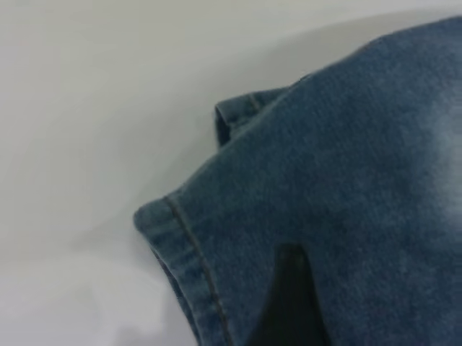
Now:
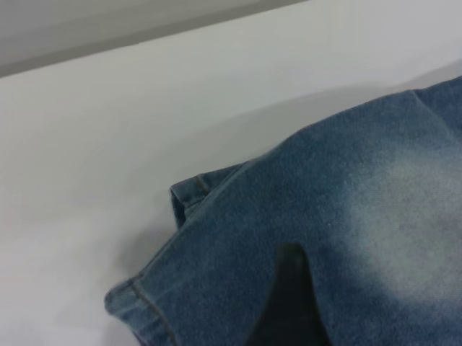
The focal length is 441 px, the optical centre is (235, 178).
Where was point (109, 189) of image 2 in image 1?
[144, 110]
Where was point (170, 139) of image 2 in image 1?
[216, 60]
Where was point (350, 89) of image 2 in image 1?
[430, 18]
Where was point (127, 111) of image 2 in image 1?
[170, 25]
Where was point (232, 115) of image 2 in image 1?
[290, 38]
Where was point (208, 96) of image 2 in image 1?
[264, 14]
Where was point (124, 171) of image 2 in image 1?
[162, 92]
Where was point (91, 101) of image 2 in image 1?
[130, 12]
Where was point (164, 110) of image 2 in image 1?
[212, 27]
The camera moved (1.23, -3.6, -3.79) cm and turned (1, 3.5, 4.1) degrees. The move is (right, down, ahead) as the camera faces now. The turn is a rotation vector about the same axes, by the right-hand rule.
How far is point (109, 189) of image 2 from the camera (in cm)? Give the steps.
In image 1: (144, 110)
Lens distortion: small
Corrected for the turn = (144, 110) rotated by (-1, -3.5, -4.1) degrees = (111, 125)
Shift in y = 125 − 189 = -64 px
Pixels from centre = 125 − 178 = -53 px
Depth = (focal length × move down − pixels from centre × move ahead) ÷ shift = (441 × (-3.6) − (-53) × (-3.79)) ÷ (-64) = (-1587.6 − 200.87) ÷ (-64) = -1788.47 ÷ (-64) = 27.9 cm
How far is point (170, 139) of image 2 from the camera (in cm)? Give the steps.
In image 1: (216, 60)
Lens distortion: small
Corrected for the turn = (216, 60) rotated by (-1, -3.5, -4.1) degrees = (181, 70)
Shift in y = 70 − 139 = -69 px
Pixels from centre = 70 − 178 = -108 px
Depth = (focal length × move down − pixels from centre × move ahead) ÷ shift = (441 × (-3.6) − (-108) × (-3.79)) ÷ (-69) = (-1587.6 − 409.32) ÷ (-69) = -1996.92 ÷ (-69) = 28.9 cm
